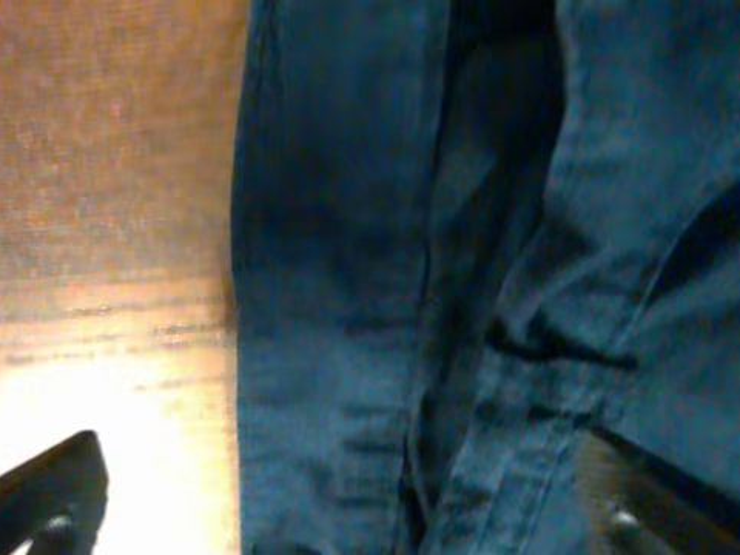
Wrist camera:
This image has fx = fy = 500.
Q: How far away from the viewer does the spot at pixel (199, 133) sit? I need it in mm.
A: 105
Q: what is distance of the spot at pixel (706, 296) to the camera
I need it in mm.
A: 125
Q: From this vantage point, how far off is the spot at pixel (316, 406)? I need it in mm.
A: 123
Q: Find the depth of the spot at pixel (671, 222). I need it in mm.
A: 117
